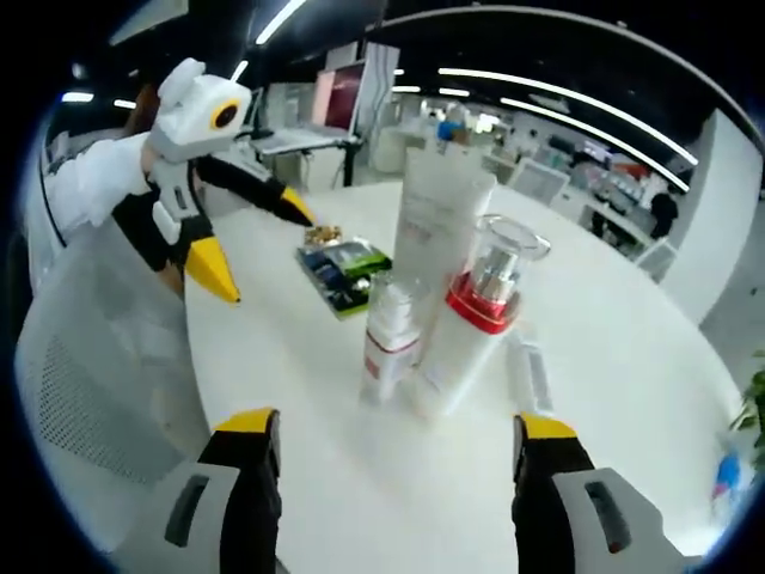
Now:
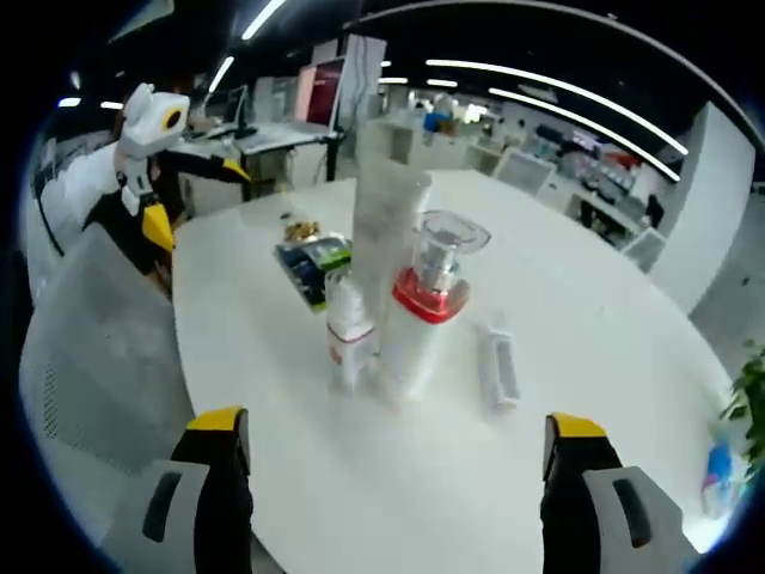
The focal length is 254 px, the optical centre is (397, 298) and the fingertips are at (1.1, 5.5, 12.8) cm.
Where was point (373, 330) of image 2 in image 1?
[418, 340]
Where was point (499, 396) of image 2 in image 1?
[533, 408]
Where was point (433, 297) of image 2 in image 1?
[491, 305]
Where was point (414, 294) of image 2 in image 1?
[471, 302]
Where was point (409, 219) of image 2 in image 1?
[464, 222]
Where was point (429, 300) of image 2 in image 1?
[487, 309]
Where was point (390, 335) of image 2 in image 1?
[435, 345]
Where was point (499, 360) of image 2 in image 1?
[532, 371]
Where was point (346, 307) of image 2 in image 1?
[392, 314]
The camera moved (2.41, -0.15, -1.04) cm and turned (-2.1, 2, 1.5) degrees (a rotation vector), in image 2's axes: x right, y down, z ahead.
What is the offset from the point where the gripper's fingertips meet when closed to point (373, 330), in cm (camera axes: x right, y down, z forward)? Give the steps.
In image 1: (418, 340)
Lens distortion: small
Without the rotation = (418, 340) rotated by (2.1, -2, -1.5) degrees = (410, 330)
Shift in x = 410 − 373 = 37 px
Pixels from centre = 410 − 397 = 13 px
Depth = (focal length × move right − pixels from centre × move ahead) ÷ shift = (254 × 2.41 − 13 × (-1.04)) ÷ 37 = (612.14 − (-13.52)) ÷ 37 = 625.66 ÷ 37 = 16.9 cm
Right of the camera = (x − centre x) × depth ÷ focal length = (373 − 397) × 16.9 ÷ 254 = -1.6 cm
Down from the camera = (y − centre y) × depth ÷ focal length = (330 − 298) × 16.9 ÷ 254 = 2.1 cm
Offset = (right, down, depth) − fingertips = (-1.6, 2.1, 16.9) − (1.1, 5.5, 12.8) = (-2.7, -3.4, 4.1) cm
Would closing now pinch that exact spot? no
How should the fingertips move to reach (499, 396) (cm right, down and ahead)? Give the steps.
In image 1: (533, 408)
Lens distortion: too large to triangulate
Estimated depth ≈ 21.2 cm
Right of the camera ≈ 9.5 cm
Down from the camera ≈ 9.2 cm
Offset = (right, down, depth) − fingertips = (9.5, 9.2, 21.2) − (1.1, 5.5, 12.8) = (8.4, 3.7, 8.4) cm
Would closing now pinch that exact spot? no
